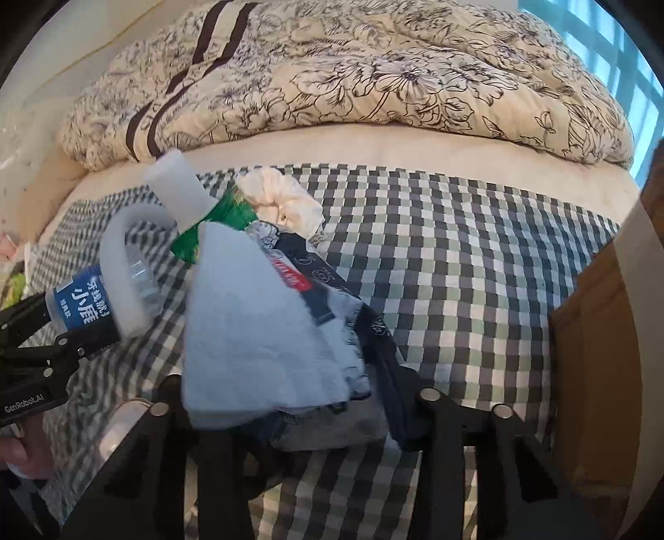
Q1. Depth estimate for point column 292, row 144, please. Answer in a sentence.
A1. It's 29.3 centimetres away.

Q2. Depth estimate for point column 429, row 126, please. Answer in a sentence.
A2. It's 27.3 centimetres away.

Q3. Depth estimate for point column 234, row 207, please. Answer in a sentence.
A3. It's 17.5 centimetres away.

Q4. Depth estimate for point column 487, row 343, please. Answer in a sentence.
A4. It's 13.2 centimetres away.

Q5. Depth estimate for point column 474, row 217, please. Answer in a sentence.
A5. It's 18.6 centimetres away.

